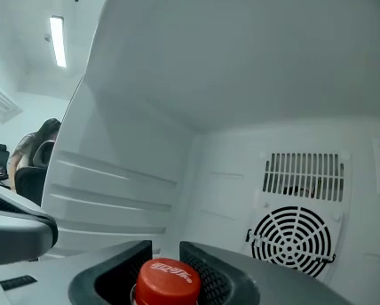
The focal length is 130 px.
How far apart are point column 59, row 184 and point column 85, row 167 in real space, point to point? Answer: 42 millimetres
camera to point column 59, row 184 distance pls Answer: 115 millimetres
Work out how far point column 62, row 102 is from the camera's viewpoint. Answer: 2346 millimetres
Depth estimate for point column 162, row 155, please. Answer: 224 millimetres
